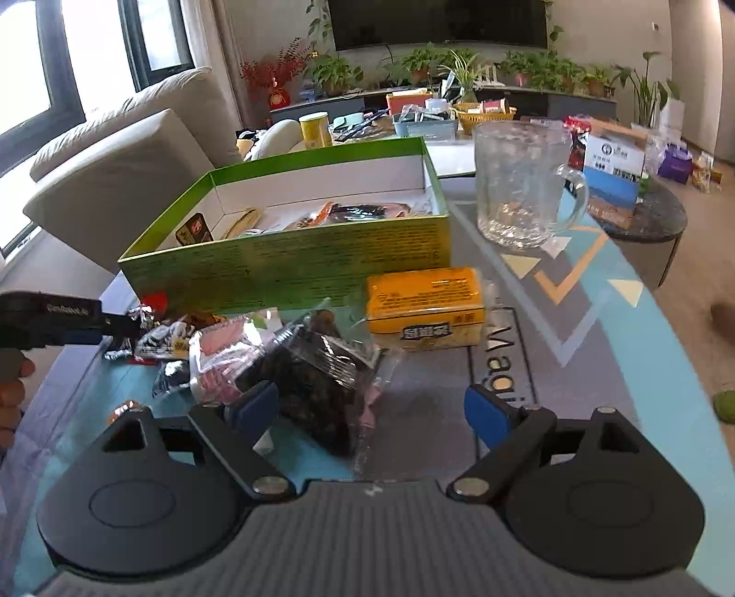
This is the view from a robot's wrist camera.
Exceeds 14 centimetres in width: the yellow pack at x=422, y=309? (yes/no)
no

what is distance of the green box at x=289, y=268 to the camera
A rough figure will do. Say it as you would aloud.
twenty-three centimetres

